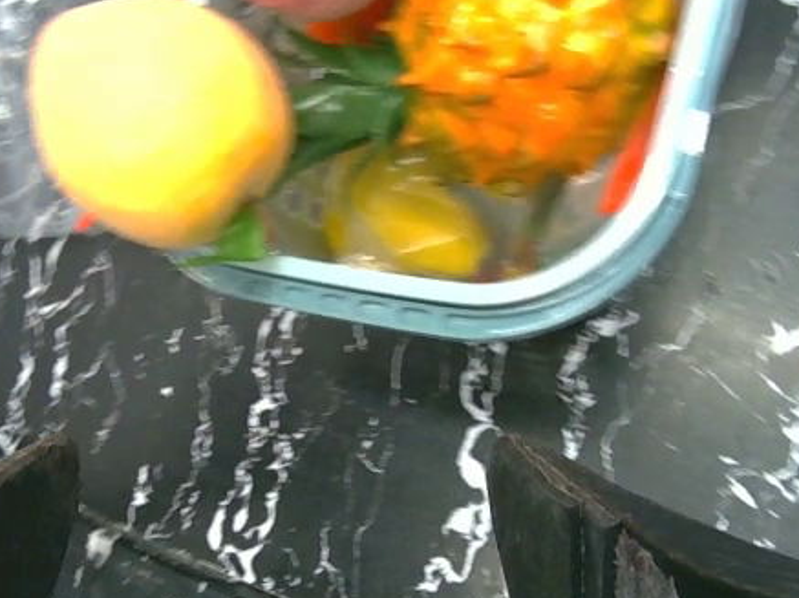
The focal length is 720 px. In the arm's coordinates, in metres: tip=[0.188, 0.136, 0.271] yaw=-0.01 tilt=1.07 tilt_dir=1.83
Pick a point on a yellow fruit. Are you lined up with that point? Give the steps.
Yellow fruit: pixel (161, 117)
Spot straight below the gripper: (513, 451)
Offset right in the picture ~ -0.054 m
Offset up in the picture ~ 0.094 m
Picture right, in the arm's axes = (cos(yaw), sin(yaw)) = (cos(-0.01), sin(-0.01)) = (1.000, -0.010)
Picture up, in the arm's axes = (-sin(yaw), cos(yaw)) = (0.010, 1.000)
Move = offset right * picture right + offset up * picture up = -0.054 * (1.000, -0.010) + 0.094 * (0.010, 1.000) = (-0.053, 0.095) m
Goal = tip + move = (0.188, 0.136) + (-0.053, 0.095) = (0.135, 0.231) m
Distance to move = sqrt((-0.053)**2 + 0.095**2) = 0.109 m
Lined up (within 0.02 m)? 0.109 >= 0.02, so no
